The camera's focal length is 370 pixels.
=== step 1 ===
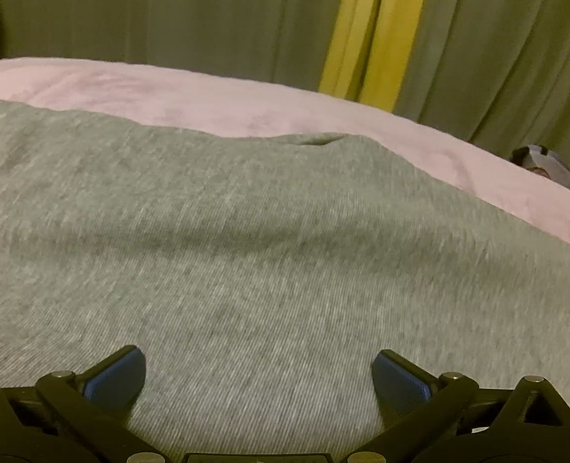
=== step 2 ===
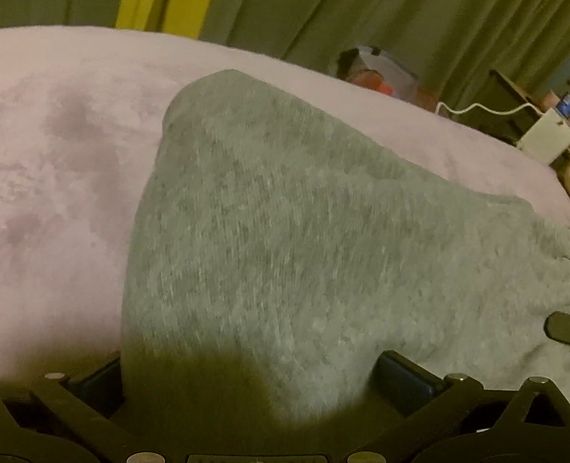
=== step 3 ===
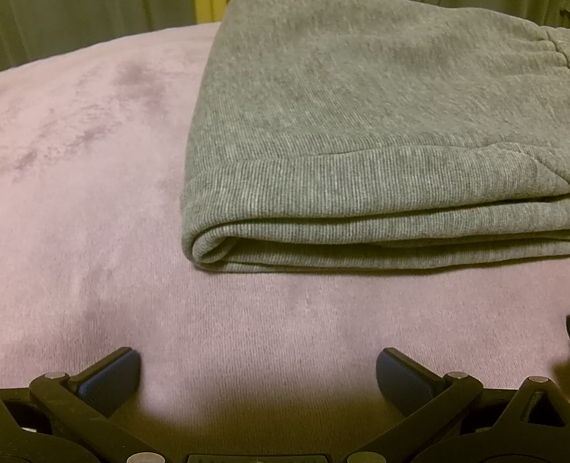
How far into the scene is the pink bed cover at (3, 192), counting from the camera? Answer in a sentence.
Its depth is about 7.8 in.
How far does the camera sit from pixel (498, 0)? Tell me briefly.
41.6 in or so.
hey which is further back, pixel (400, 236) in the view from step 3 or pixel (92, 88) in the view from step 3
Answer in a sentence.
Pixel (92, 88) in the view from step 3 is further away.
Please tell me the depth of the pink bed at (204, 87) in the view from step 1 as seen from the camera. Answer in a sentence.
It's roughly 15.9 in from the lens.
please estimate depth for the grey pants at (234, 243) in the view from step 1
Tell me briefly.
About 7.1 in from the camera.
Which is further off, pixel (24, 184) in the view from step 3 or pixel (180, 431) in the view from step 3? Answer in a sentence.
My answer is pixel (24, 184) in the view from step 3.
